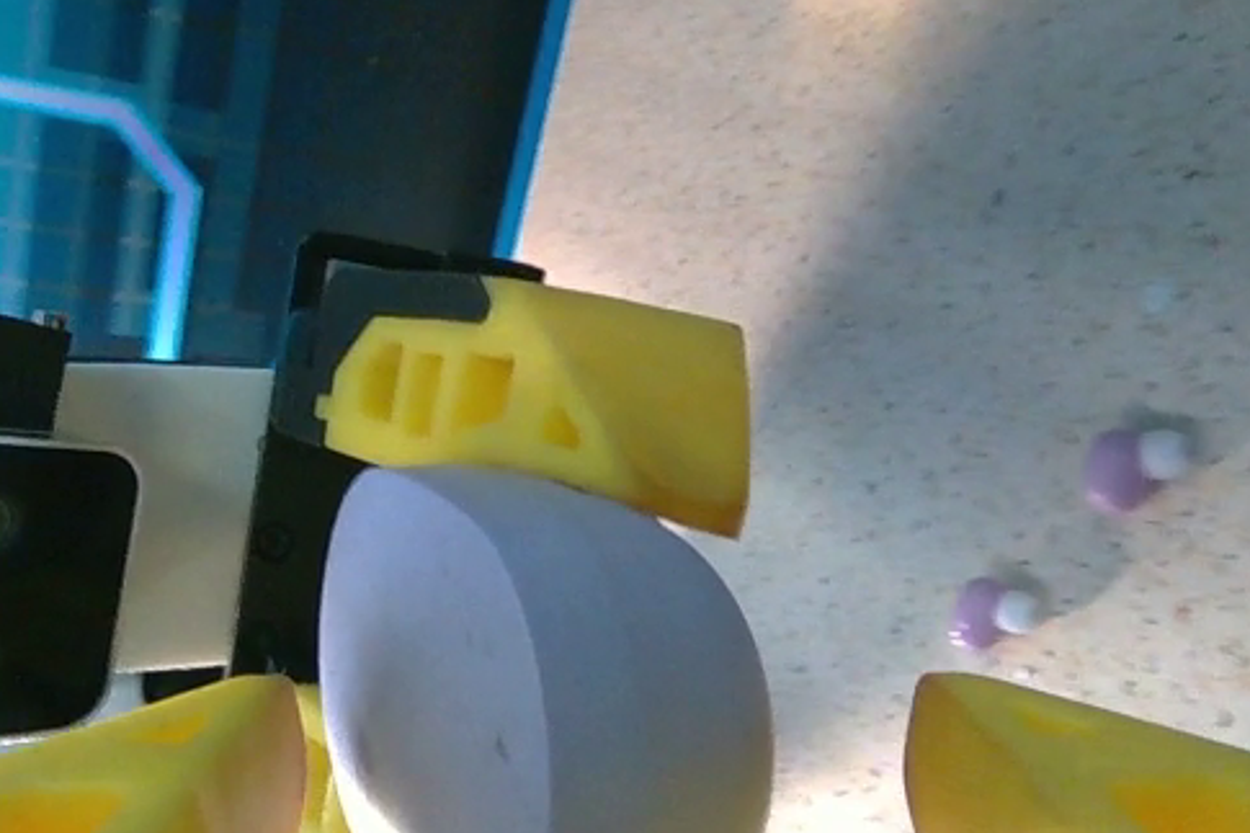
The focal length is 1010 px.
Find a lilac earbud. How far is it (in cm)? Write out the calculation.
Pixel: (1132, 462)
Edges: (1139, 429), (1139, 506)
Apparent size = 506 − 429 = 77 px
Actual size ≈ 1.9 cm
Depth = focal length × actual size ÷ apparent size = 1010 × 1.9 ÷ 77 = 24.9 cm
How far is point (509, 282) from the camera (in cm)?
11.7
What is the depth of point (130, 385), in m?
0.17
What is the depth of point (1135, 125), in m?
0.27
